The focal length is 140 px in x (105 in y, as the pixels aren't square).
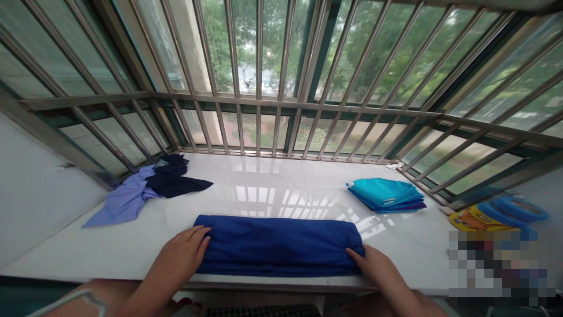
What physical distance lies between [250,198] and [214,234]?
38.16 inches

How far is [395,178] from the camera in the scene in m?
0.825

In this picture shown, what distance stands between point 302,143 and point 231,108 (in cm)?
511.4

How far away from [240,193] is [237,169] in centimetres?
46.1

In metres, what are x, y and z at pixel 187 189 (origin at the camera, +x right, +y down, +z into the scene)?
(-0.397, 0.206, 0.605)

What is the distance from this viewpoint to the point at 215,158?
904 millimetres

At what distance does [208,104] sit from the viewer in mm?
716

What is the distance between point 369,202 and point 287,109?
683 millimetres

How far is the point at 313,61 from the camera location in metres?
0.545

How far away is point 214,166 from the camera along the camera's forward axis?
0.969m

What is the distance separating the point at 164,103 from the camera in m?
0.704

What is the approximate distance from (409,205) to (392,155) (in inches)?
19.18

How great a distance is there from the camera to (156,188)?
1.920 feet

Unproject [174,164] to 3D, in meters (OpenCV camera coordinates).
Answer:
(-0.538, 0.074, 0.714)

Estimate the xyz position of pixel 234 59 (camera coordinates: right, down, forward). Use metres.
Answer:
(-0.164, -0.480, 0.525)

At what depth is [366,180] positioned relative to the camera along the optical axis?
0.671 meters

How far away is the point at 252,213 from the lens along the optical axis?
1638 millimetres
